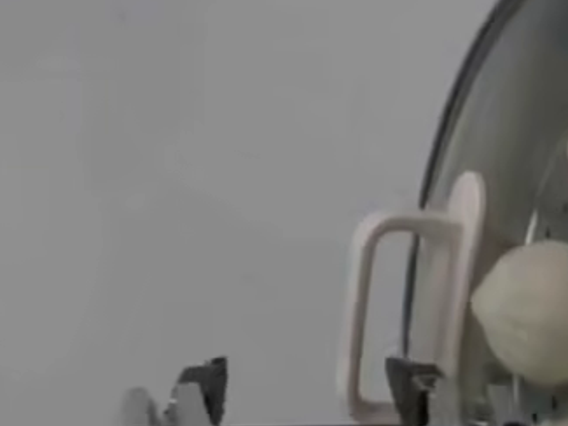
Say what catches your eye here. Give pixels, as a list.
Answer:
- cream-white handle [357,316]

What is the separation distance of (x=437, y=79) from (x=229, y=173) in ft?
0.682

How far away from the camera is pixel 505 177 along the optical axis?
1.055 ft

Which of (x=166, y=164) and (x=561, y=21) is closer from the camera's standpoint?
(x=561, y=21)

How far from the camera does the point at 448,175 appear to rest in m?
0.328

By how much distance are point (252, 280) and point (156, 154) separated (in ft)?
0.485

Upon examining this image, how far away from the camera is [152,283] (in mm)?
546

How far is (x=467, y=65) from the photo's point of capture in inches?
11.74

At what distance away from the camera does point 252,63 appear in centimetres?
51.9

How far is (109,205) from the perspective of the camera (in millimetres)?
534

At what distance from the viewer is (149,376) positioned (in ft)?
1.836

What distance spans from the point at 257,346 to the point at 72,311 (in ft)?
0.601

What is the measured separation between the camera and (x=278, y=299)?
0.553 metres

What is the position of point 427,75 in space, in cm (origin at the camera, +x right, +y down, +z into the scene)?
(12.9, -12.4, 52.7)

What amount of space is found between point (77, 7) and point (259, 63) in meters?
0.168

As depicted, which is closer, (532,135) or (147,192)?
(532,135)

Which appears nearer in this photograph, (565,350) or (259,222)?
(565,350)

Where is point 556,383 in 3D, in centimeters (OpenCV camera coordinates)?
(14.1, 8.8, 29.4)
